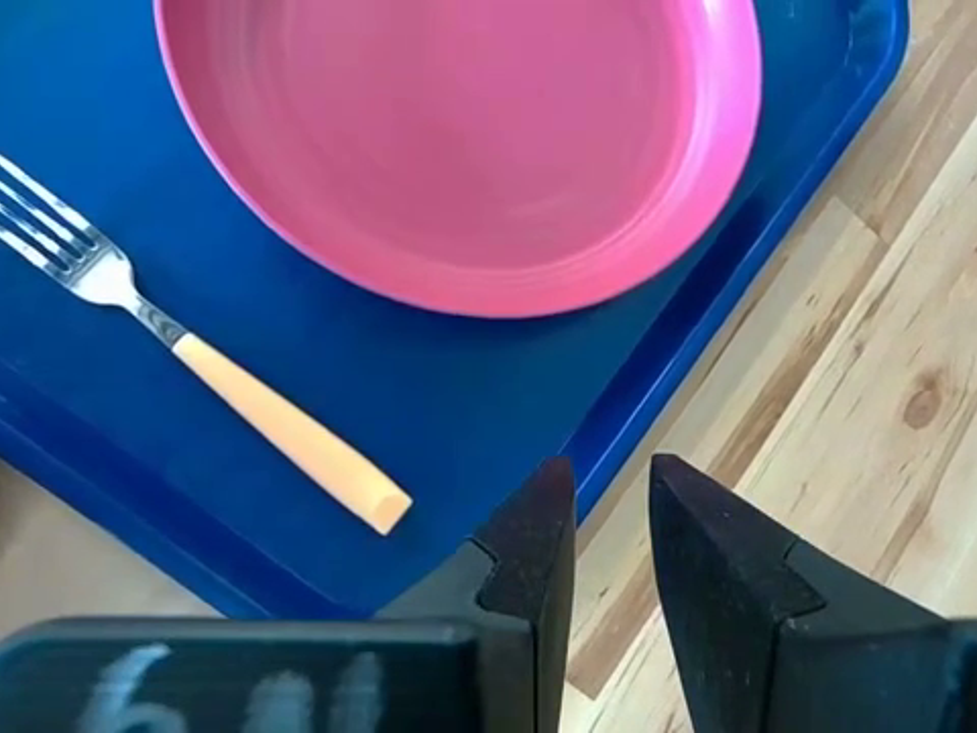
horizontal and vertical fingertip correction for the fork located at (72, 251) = Left: 7.9 inches, up: 0.5 inches
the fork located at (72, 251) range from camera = 10.0 inches
